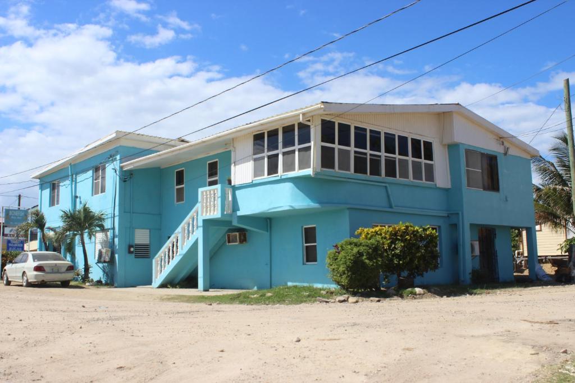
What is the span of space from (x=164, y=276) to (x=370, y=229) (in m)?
8.80

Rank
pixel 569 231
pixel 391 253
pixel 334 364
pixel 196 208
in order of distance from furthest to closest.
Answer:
pixel 569 231 → pixel 196 208 → pixel 391 253 → pixel 334 364

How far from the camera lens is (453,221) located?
19.7 meters

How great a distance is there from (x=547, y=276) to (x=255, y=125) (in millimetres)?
13981

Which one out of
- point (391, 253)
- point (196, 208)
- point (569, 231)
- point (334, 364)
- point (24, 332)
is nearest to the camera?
point (334, 364)

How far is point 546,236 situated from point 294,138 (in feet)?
86.4

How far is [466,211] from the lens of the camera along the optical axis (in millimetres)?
19766

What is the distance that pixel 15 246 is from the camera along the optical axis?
32812mm

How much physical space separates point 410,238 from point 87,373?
10.6m

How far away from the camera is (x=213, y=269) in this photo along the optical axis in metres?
21.0

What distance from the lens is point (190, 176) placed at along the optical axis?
73.7 feet

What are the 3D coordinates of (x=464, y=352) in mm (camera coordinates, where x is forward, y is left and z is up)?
(7441, -2399, -2190)

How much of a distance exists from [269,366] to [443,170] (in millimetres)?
14650

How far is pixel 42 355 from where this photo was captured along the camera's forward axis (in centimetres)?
788

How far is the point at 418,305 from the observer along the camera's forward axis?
42.3ft

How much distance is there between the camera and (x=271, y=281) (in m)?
18.6

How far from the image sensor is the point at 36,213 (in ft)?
92.3

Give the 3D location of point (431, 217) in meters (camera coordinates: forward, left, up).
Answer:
(19.42, -5.09, -0.91)

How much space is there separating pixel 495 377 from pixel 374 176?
39.0 ft

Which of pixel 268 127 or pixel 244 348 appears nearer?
pixel 244 348

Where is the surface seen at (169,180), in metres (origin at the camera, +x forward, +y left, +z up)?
(23.72, 5.10, 0.46)

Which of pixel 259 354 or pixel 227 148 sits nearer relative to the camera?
pixel 259 354

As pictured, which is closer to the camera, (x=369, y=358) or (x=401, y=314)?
(x=369, y=358)
